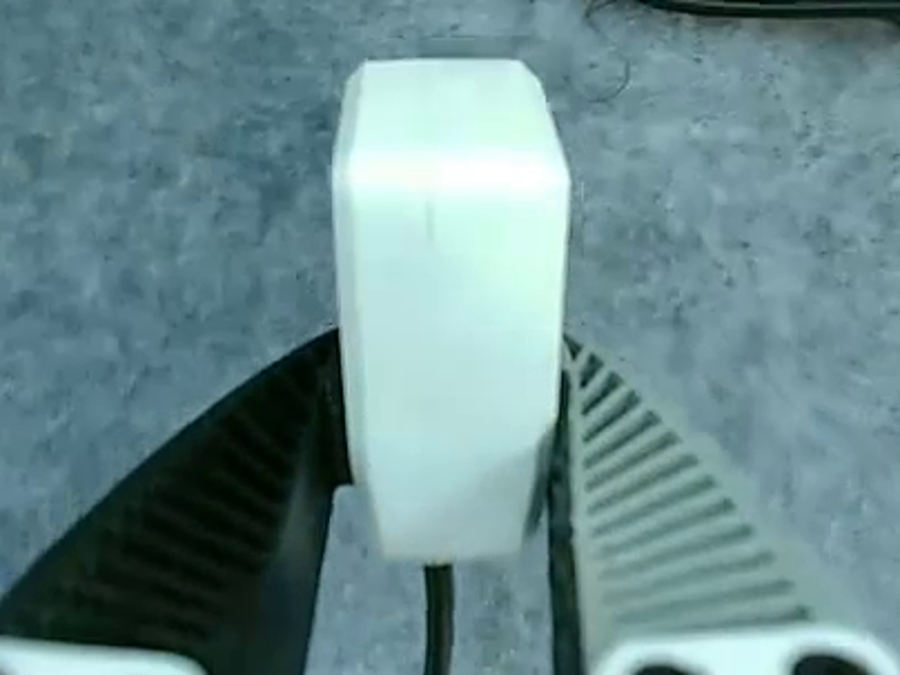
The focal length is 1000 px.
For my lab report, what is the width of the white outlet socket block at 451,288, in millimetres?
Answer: Roughly 23 mm
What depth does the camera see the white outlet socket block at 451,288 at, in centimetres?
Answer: Roughly 10.1 cm
